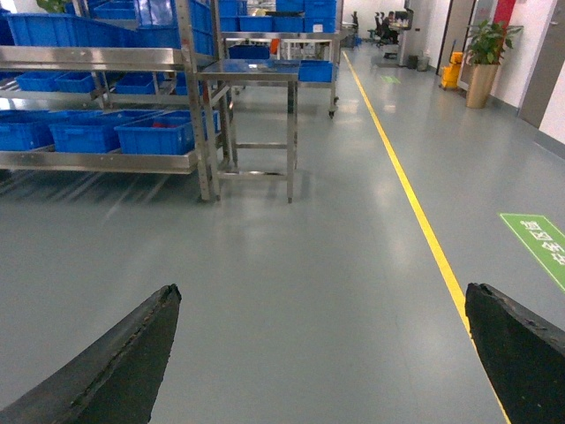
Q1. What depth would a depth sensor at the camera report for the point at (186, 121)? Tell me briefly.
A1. Roughly 2.33 m from the viewpoint.

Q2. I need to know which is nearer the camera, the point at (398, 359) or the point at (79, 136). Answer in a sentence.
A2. The point at (398, 359) is closest.

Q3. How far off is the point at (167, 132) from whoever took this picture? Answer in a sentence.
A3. It's roughly 1.92 m from the lens.

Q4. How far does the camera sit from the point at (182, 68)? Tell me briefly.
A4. Around 1.80 m.

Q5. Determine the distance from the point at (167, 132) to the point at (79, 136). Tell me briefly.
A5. 0.54 m

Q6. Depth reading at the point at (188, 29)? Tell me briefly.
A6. 1.74 m from the camera.

